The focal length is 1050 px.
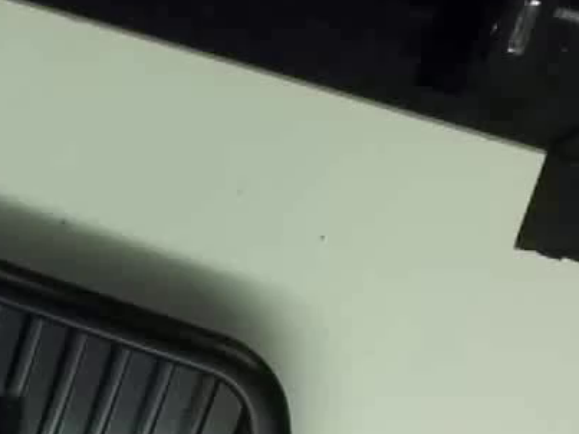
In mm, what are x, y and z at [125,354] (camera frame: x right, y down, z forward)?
(-62, 52, 394)

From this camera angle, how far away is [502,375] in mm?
403

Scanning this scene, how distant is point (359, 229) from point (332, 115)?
1.66 inches

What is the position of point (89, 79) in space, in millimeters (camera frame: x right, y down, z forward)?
(-73, -50, 381)

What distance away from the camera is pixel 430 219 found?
0.393 metres

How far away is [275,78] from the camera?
1.264 feet

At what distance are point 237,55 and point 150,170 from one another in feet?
0.170

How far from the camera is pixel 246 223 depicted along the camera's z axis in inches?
15.41

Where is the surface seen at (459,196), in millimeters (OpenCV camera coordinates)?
(58, -7, 392)

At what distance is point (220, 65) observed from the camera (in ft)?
1.260

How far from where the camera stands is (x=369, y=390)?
15.85 inches

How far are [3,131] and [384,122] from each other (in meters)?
0.138

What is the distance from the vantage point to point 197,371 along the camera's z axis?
0.396m

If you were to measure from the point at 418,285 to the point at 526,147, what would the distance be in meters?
0.060

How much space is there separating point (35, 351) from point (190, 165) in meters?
0.093

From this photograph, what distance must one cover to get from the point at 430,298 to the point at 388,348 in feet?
0.079

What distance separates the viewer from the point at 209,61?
15.18 inches

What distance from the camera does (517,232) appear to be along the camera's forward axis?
394mm
